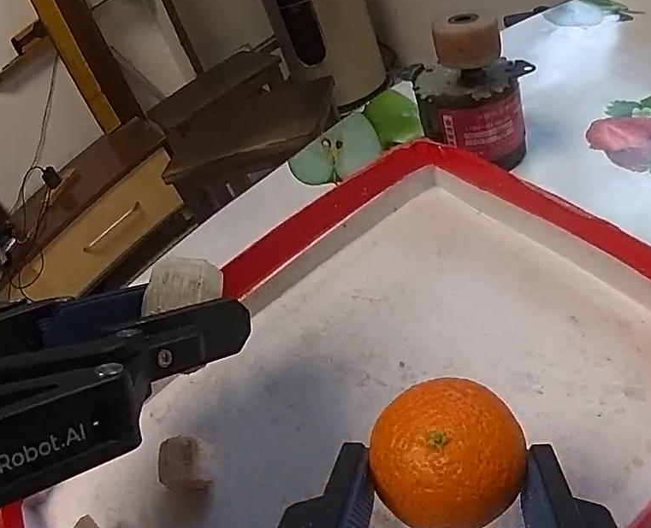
Operator: farther from camera: the spot at pixel 298,422 or the spot at pixel 95,143?
Robot: spot at pixel 95,143
Operator: In the actual world, the spot at pixel 212,9 is how far from the spot at pixel 540,408? (in cm)
Robot: 210.4
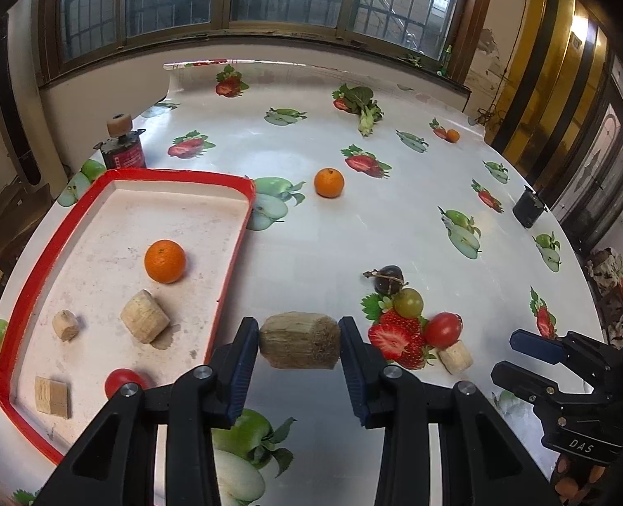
Operator: farther from camera: the spot at pixel 261,71 or the spot at pixel 242,162?
Robot: spot at pixel 261,71
Operator: In the actual world, the spot at pixel 424,61 is how far from the spot at pixel 126,197? (in cm)
Robot: 151.3
